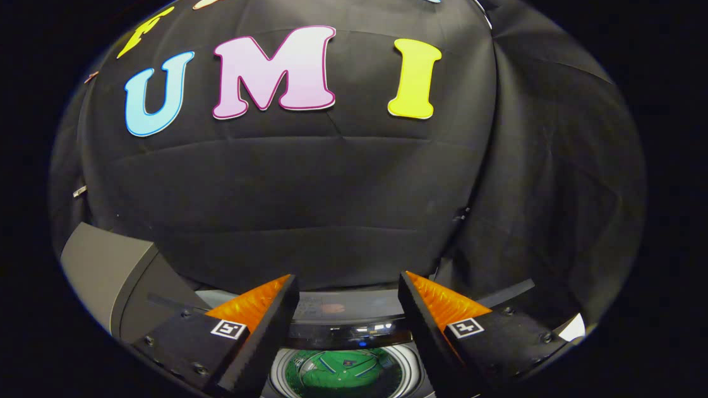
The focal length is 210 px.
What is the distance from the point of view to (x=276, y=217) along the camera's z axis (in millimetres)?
669

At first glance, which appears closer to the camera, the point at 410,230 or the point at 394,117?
the point at 394,117

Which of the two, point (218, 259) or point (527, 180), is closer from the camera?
point (527, 180)

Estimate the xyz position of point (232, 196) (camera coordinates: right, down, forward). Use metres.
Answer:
(-0.401, -0.009, 0.599)

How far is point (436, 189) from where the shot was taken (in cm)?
71.9

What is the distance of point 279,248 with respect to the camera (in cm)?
73.9

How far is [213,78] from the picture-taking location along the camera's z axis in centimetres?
38.6

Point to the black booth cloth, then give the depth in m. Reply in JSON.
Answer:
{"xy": [334, 203], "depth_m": 0.681}

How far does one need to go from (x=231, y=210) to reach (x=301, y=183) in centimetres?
27.6

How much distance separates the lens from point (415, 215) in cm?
76.4

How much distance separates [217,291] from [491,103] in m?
1.834

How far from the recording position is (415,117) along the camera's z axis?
56.7 cm

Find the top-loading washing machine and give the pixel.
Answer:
(347, 308)

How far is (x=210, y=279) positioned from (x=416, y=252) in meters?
1.036

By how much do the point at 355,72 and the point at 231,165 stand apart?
47.7 cm

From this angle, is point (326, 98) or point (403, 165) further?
point (403, 165)

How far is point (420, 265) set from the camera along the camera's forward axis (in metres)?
0.944

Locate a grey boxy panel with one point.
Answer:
(107,270)

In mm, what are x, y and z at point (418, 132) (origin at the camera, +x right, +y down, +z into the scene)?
(202, -237, 597)

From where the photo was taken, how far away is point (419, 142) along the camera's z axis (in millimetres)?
616
